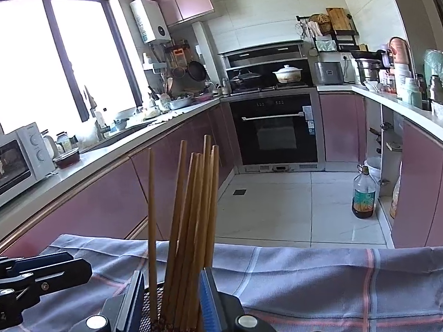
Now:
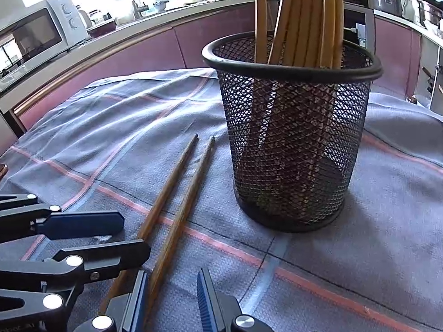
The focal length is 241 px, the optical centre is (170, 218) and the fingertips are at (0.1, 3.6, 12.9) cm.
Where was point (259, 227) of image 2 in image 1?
out of view
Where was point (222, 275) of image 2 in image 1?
out of view
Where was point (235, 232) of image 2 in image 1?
out of view
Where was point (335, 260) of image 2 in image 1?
out of view
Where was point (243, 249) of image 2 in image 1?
out of view
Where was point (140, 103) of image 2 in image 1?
[93, 284]
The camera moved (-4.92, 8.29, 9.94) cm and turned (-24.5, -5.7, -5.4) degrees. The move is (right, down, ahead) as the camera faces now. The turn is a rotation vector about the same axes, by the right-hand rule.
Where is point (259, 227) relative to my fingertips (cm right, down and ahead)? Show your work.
Same point in image 1: out of view, so can't triangulate
Depth ≈ 13.8 cm
Right of the camera ≈ 5.3 cm
Down from the camera ≈ 0.5 cm
Offset = (right, down, depth) - fingertips = (5.3, 0.5, 13.8) - (0.1, 3.6, 12.9) = (5.2, -3.1, 0.9) cm
If I closed now, would that point be between the fingertips? no
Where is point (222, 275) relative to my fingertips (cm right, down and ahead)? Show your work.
Same point in image 1: out of view, so can't triangulate
Depth ≈ 12.8 cm
Right of the camera = (x - centre x) * depth / focal length = (222 - 170) * 12.8 / 241 = 2.8 cm
Down from the camera = (y - centre y) * depth / focal length = (275 - 218) * 12.8 / 241 = 3.0 cm
Offset = (right, down, depth) - fingertips = (2.8, 3.0, 12.8) - (0.1, 3.6, 12.9) = (2.7, -0.6, -0.1) cm
If I closed now, would that point be between the fingertips? maybe
